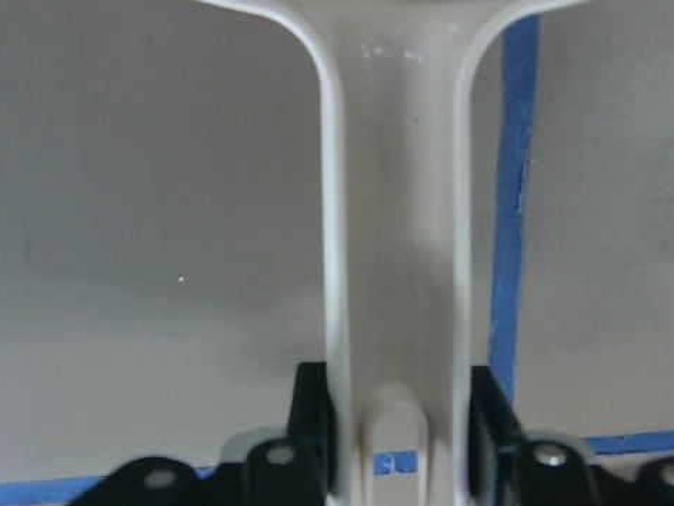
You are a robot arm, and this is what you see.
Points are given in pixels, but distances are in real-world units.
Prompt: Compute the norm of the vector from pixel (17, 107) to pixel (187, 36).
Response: 5.2cm

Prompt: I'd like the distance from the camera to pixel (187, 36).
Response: 18.7cm

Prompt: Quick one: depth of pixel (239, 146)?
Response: 19.6cm

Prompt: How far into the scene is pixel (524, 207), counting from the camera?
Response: 20.7cm

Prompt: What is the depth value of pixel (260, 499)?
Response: 9.8cm

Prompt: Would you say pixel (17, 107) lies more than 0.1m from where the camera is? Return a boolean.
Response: true

